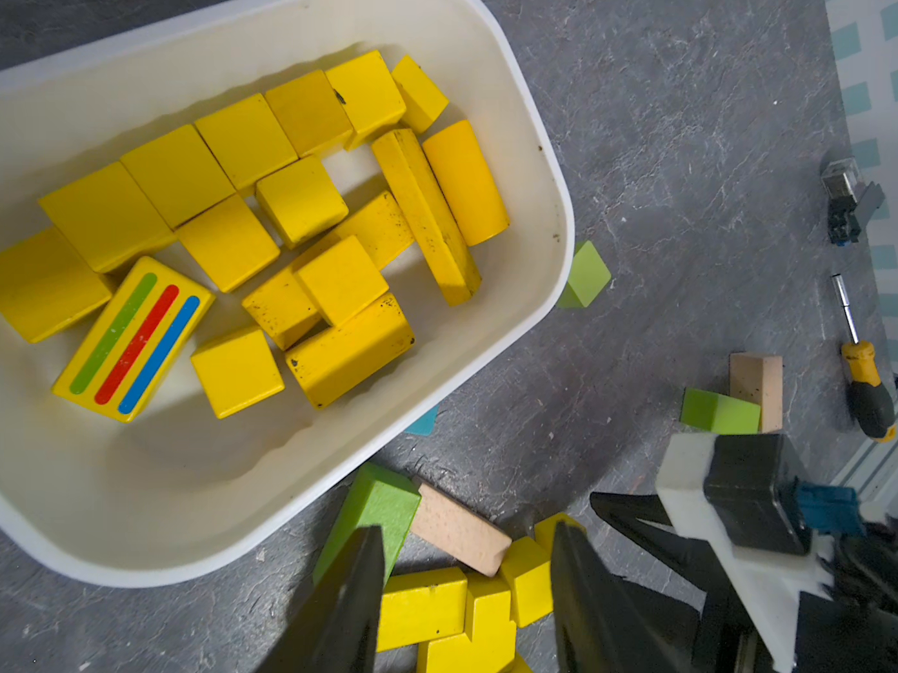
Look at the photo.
### Quick check: width of one of the yellow building blocks? Report lengths in inches.
1.2 inches

### What's the range from the camera to the yellow building blocks? Report lengths in inches.
7.3 inches

